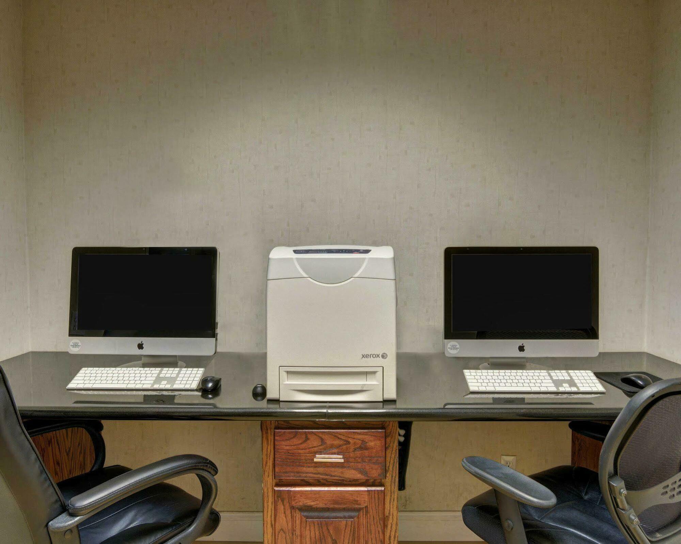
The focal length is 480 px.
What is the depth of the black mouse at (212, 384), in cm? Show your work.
Edge pixels: (200, 384), (220, 384)
True size ≈ 6.9 cm
Size in pixels = 220 - 200 = 20 px
Depth = focal length * true size / size in pixels = 480 * 6.9 / 20 = 165.6 cm
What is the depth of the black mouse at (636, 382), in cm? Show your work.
Edge pixels: (622, 376), (650, 384)
True size ≈ 10.0 cm
Size in pixels = sqrt((650 - 622)^2 + (384 - 376)^2) = 29 px
Depth = focal length * true size / size in pixels = 480 * 10.0 / 29 = 165.5 cm
